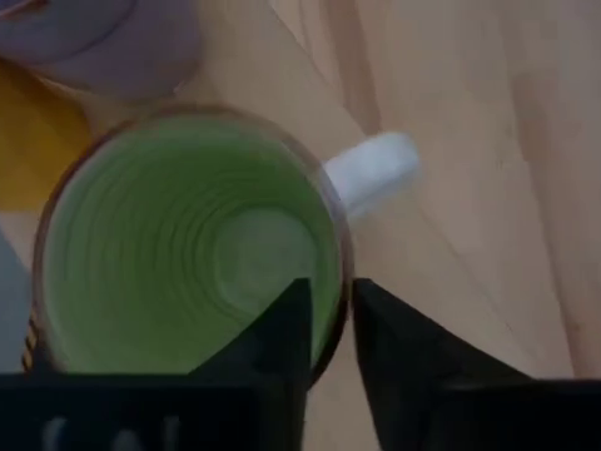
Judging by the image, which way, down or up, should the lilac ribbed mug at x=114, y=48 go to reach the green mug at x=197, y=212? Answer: Down
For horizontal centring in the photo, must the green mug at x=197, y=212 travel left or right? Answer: Right
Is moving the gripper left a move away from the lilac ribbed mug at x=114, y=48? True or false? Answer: False
